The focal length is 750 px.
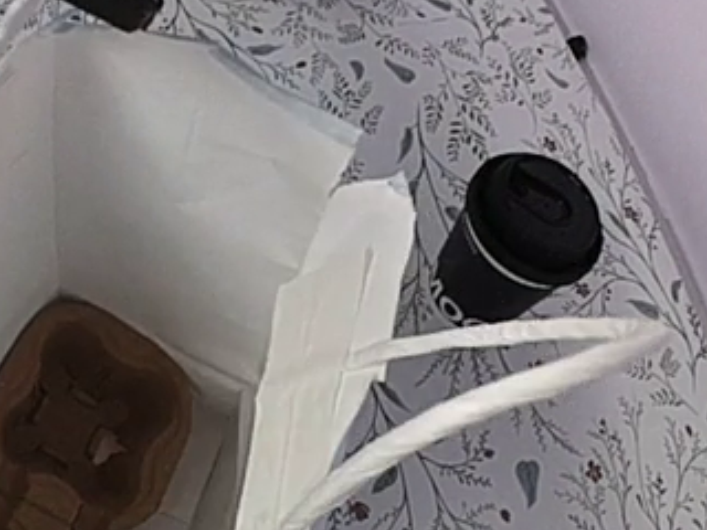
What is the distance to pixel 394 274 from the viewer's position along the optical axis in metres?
0.207

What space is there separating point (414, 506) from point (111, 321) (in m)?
0.211

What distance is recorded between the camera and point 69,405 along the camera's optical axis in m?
0.380

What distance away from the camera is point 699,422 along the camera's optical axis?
1.760 feet

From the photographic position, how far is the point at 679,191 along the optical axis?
2.126 feet

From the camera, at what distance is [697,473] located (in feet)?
1.683

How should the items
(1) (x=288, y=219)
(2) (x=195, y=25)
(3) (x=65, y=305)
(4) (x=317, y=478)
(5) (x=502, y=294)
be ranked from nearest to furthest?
(4) (x=317, y=478) → (1) (x=288, y=219) → (3) (x=65, y=305) → (5) (x=502, y=294) → (2) (x=195, y=25)

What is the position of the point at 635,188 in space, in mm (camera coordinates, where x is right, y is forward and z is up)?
(252, 642, 70)

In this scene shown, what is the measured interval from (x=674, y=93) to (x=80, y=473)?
0.585 m

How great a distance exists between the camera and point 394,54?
0.638 metres

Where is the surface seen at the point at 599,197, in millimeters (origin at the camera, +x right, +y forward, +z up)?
(211, 623, 59)

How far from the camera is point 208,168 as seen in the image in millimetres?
262

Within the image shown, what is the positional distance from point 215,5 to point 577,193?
349 millimetres

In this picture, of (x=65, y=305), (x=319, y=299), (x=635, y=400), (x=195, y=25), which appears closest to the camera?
(x=319, y=299)

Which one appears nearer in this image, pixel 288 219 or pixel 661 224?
pixel 288 219

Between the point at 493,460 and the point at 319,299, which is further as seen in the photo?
the point at 493,460

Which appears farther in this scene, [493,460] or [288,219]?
[493,460]

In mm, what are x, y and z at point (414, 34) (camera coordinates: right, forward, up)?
(56, 660, 208)

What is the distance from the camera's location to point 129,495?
0.358 m

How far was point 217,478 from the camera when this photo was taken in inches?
15.80

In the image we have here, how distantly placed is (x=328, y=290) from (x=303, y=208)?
0.149 ft

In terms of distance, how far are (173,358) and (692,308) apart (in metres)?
0.435

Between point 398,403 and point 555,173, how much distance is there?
173mm
